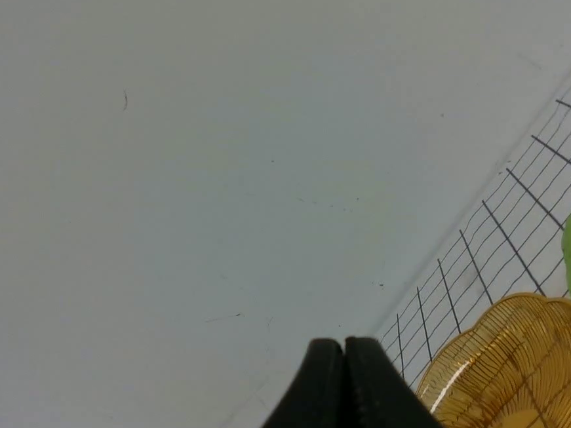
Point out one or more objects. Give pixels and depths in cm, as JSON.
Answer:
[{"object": "bare wall", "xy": [155, 145], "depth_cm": 75.6}]

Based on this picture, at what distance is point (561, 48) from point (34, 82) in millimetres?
627

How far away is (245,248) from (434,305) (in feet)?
0.855

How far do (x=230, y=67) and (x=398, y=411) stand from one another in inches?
26.22

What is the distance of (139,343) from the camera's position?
0.867 meters

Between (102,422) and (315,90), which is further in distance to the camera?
(102,422)

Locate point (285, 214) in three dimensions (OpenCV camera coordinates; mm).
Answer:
(0, 1, 783)

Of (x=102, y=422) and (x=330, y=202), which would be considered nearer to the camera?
(x=330, y=202)

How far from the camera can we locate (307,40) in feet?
2.289

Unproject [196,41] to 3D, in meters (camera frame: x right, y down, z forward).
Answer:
(-0.103, -0.200, 0.704)

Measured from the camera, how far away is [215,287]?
32.60 inches

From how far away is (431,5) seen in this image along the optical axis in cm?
67.9

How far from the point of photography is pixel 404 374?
68.0 centimetres

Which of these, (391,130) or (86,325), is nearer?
(391,130)

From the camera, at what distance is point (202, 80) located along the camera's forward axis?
28.42 inches

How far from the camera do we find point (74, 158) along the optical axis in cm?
76.6

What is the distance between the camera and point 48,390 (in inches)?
35.51

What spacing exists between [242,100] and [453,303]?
346mm
